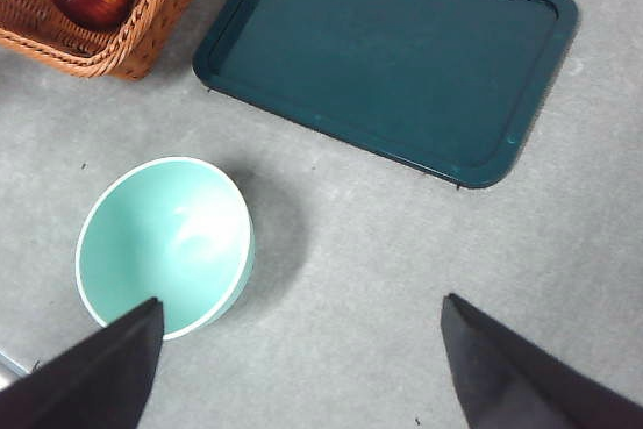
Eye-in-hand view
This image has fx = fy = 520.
[request] Reading the photo right to left like a line of Arabic text, do you come to the teal bowl at (165, 245) after or before the photo's centre?
[reply] after
[request] With sorted(objs, key=lambda o: -o.x), would the teal bowl at (165, 245) appear before or after a detection at the image's centre column?
[reply] after
